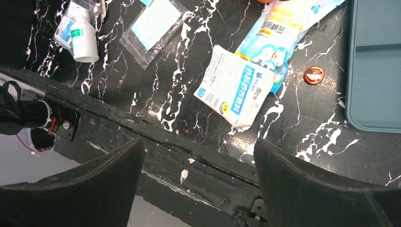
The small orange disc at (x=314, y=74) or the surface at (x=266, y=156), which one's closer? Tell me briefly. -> The surface at (x=266, y=156) is nearer the lens.
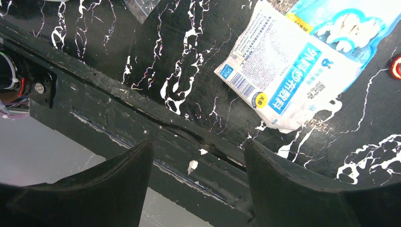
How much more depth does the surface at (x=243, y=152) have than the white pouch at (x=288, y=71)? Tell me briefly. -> About 7.9 cm further away.
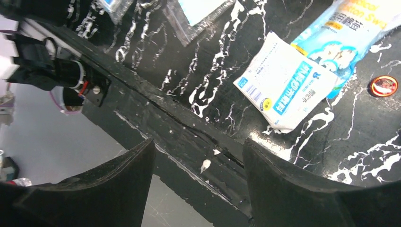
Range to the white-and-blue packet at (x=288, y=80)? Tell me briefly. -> Roughly 26.8 cm from the viewpoint.
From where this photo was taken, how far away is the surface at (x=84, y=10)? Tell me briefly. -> Roughly 48.3 cm.
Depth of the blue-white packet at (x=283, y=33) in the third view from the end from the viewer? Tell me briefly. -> Close to 28.5 cm.
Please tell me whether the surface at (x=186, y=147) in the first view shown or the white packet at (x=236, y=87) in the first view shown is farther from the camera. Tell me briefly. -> The surface at (x=186, y=147) in the first view shown is deeper.
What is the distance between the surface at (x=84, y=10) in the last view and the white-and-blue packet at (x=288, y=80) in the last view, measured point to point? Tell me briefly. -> Somewhere around 49.2 cm.
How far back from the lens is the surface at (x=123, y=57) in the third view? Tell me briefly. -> The camera is 43.4 cm from the surface at (x=123, y=57) in the third view.
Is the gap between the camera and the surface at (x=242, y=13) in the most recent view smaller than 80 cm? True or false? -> true
